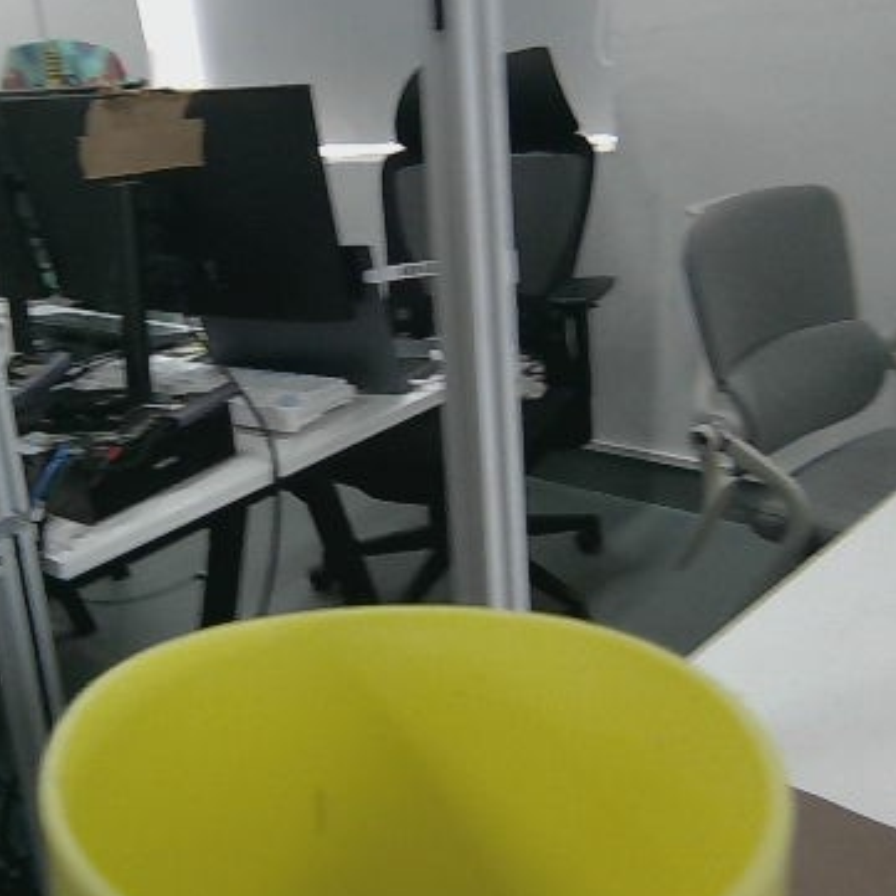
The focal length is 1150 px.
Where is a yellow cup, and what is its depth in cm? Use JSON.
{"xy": [343, 775], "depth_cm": 14.3}
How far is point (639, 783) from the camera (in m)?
0.13
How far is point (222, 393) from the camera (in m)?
1.37
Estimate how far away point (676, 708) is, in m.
0.13
